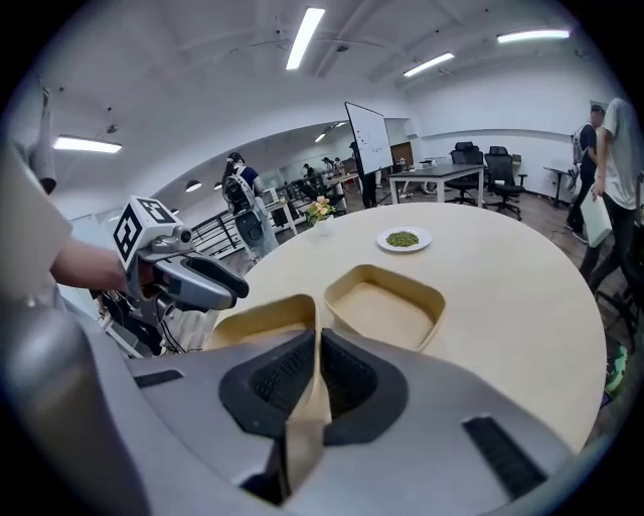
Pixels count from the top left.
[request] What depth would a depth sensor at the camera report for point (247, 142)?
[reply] The distance from the camera to point (247, 142) comes out to 2.68 meters.
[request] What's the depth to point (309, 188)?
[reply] Relative to the camera, point (309, 188) sits at a depth of 2.93 meters.
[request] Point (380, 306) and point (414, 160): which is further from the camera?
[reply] Between point (380, 306) and point (414, 160), the greater distance from the camera belongs to point (414, 160).
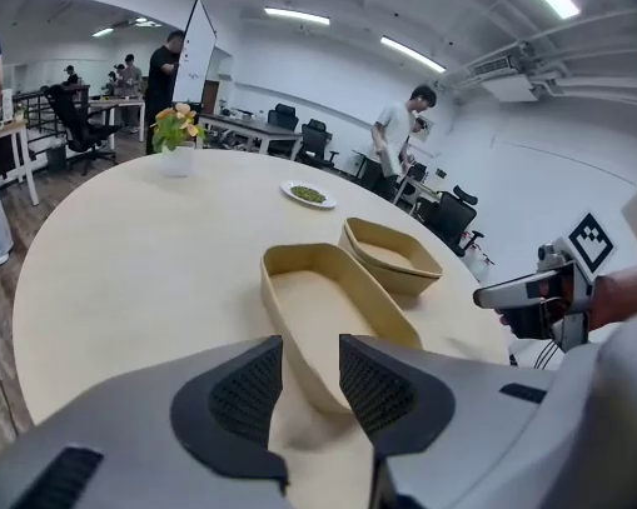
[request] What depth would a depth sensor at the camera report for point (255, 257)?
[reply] The distance from the camera to point (255, 257) comes out to 0.24 meters.
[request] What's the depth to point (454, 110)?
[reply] Relative to the camera, point (454, 110) sits at a depth of 3.42 meters.
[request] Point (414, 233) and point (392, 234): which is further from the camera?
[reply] Between point (414, 233) and point (392, 234), the greater distance from the camera belongs to point (414, 233).
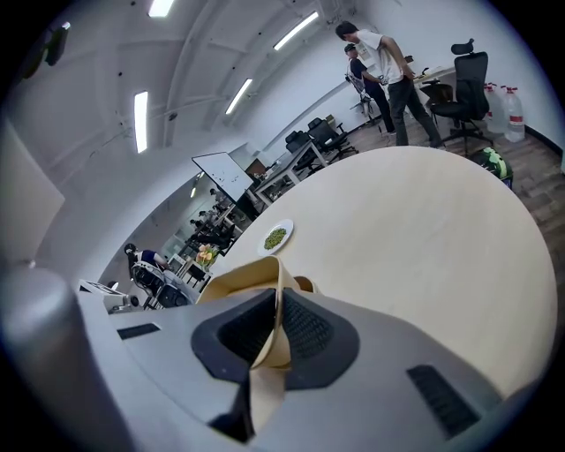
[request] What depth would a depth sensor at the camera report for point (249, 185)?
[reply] The distance from the camera to point (249, 185) comes out to 2.60 meters.
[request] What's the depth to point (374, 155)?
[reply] Relative to the camera, point (374, 155) sits at a depth of 0.36 meters.
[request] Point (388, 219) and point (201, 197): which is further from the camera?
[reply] Between point (388, 219) and point (201, 197), the greater distance from the camera belongs to point (201, 197).
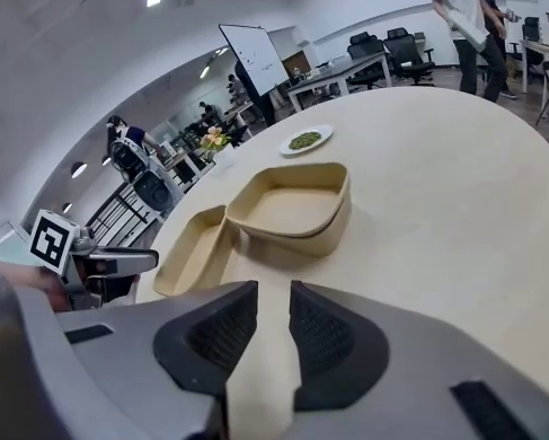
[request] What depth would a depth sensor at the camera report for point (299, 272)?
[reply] The distance from the camera to point (299, 272) comes out to 0.19 meters.
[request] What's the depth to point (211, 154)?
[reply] Relative to the camera, point (211, 154) sits at a depth of 0.56 meters.
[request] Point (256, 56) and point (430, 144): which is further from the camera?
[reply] Between point (256, 56) and point (430, 144), the greater distance from the camera belongs to point (256, 56).
